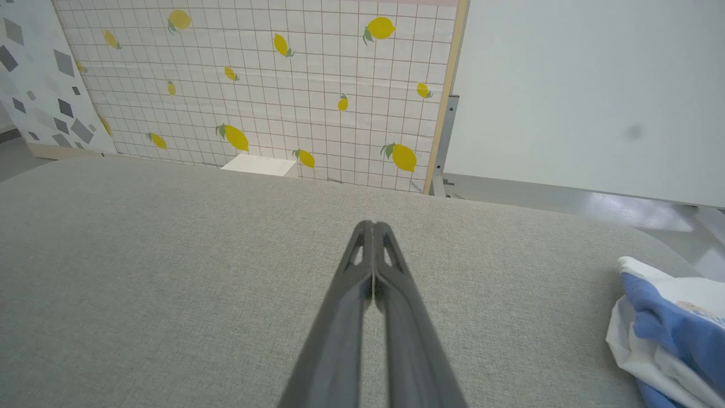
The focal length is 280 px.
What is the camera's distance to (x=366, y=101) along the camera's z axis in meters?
0.831

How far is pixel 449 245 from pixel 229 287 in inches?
9.28

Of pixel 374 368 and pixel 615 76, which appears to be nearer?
pixel 374 368

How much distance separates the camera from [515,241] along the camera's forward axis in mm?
343

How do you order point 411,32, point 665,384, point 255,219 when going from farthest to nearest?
1. point 411,32
2. point 255,219
3. point 665,384

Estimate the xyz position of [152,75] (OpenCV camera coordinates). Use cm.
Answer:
(-70.6, -43.1, 90.8)

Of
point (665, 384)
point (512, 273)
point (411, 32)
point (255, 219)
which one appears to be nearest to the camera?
point (665, 384)

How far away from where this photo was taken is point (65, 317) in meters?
0.223

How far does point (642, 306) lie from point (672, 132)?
3.619ft

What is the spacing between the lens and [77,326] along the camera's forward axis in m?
0.218

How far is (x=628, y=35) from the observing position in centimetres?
76.1

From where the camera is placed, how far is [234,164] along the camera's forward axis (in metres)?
0.958

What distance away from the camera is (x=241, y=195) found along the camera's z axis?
0.389 meters

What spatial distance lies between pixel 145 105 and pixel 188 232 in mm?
965

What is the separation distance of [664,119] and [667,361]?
1082mm

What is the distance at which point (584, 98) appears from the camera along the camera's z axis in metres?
0.871

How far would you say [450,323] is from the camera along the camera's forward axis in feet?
0.778

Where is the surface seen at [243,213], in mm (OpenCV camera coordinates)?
(-150, 12, 352)

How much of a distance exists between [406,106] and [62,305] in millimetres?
800

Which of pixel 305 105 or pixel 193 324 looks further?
pixel 305 105

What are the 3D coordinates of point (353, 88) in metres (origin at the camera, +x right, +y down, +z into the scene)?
(-0.028, -0.338, 0.819)

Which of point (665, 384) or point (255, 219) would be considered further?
point (255, 219)

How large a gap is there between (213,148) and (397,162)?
0.683m
